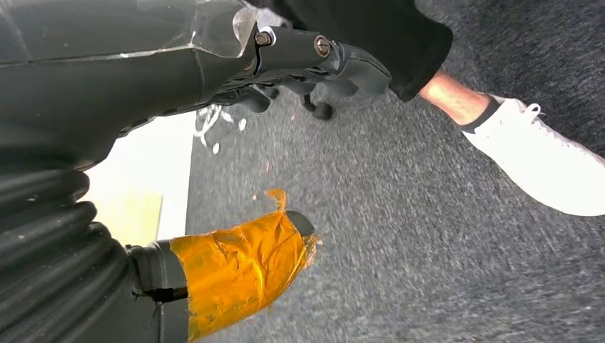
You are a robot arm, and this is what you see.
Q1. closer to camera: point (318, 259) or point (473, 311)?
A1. Point (473, 311)

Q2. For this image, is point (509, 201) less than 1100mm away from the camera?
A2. Yes

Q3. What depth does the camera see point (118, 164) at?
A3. 1156mm

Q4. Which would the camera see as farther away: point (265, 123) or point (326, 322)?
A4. Point (265, 123)

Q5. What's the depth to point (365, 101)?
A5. 732mm

